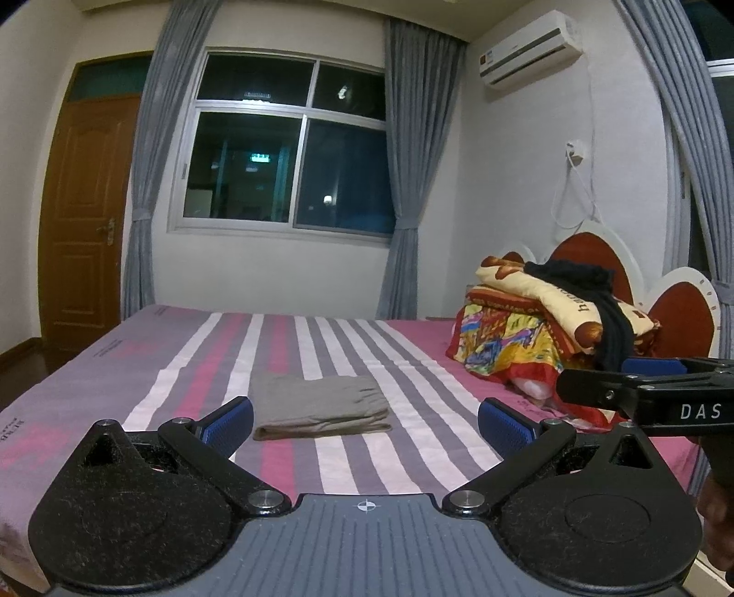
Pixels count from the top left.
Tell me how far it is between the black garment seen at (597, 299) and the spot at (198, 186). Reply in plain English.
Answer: Roughly 2.38 m.
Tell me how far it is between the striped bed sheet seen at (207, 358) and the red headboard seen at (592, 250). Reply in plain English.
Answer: Roughly 1.51 m.
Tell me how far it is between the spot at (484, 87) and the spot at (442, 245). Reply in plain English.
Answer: Roughly 1.32 m.
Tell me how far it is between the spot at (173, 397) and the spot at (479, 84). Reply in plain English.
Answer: Roughly 2.77 m.
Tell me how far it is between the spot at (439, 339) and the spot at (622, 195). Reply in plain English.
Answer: Roughly 1.06 m.
